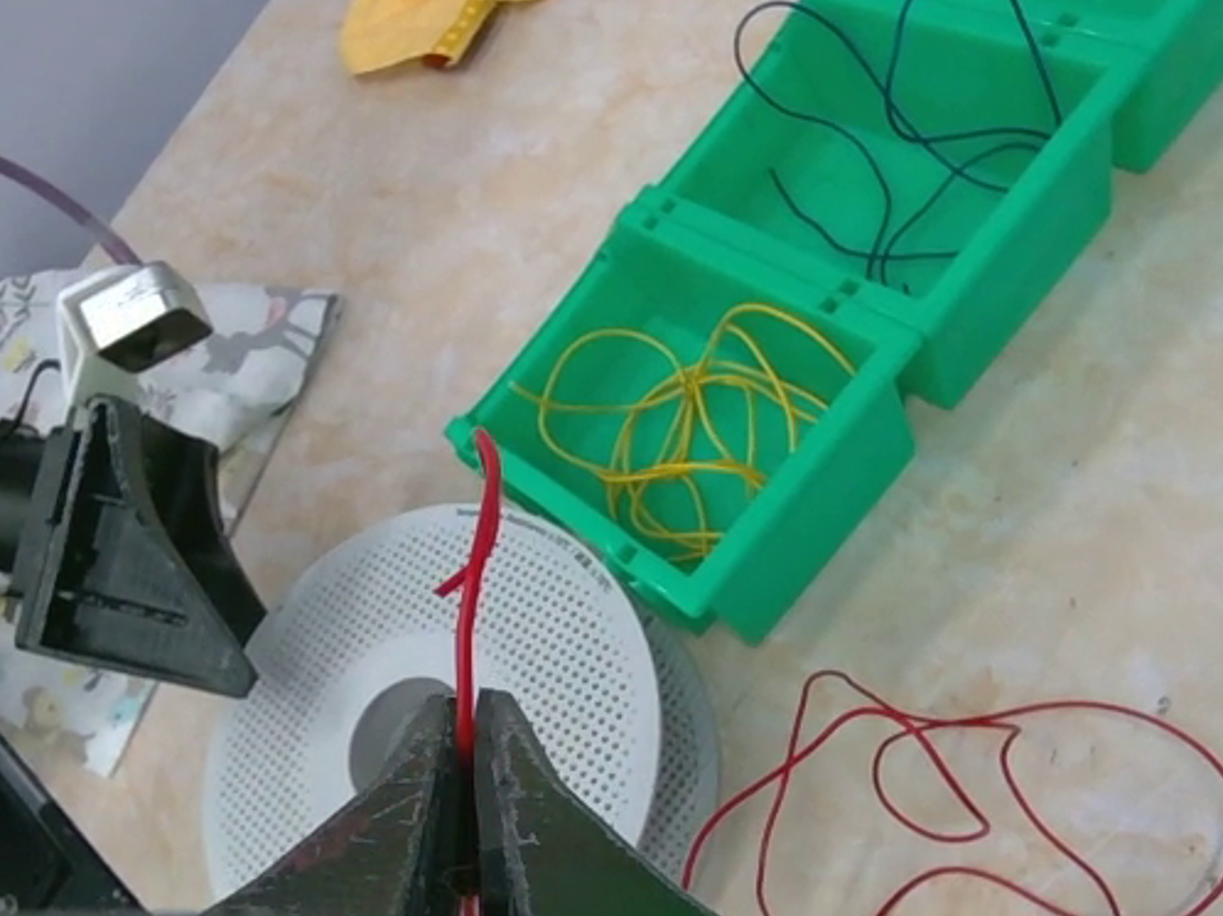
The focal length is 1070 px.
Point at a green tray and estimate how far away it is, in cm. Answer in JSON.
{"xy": [656, 286], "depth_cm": 46.0}
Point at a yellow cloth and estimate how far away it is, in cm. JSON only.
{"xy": [418, 18], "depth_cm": 64.7}
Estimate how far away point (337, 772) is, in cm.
40.9
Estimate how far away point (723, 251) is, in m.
0.40
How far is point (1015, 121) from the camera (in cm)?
40.6
